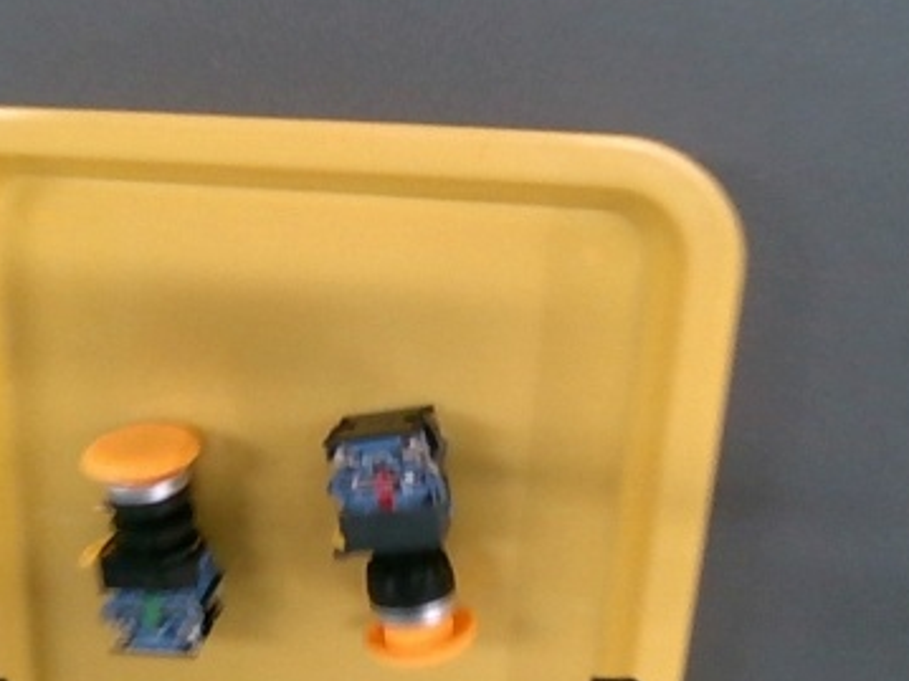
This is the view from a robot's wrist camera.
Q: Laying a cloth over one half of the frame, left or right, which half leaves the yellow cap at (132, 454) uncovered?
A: right
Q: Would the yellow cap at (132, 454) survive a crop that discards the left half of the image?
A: no
